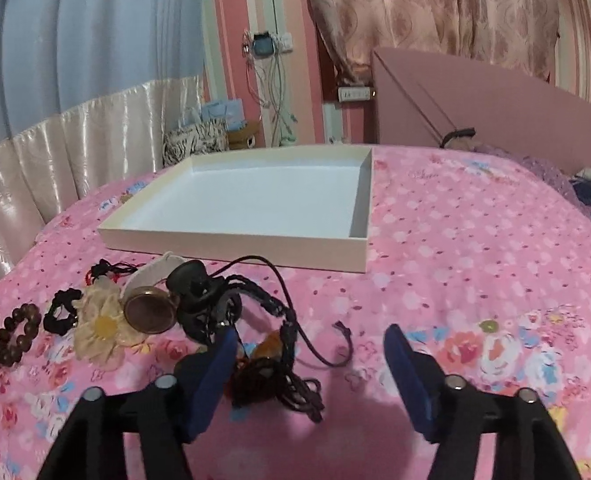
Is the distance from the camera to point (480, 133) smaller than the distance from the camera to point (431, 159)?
no
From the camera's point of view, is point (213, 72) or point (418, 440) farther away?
point (213, 72)
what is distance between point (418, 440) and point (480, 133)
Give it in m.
1.343 meters
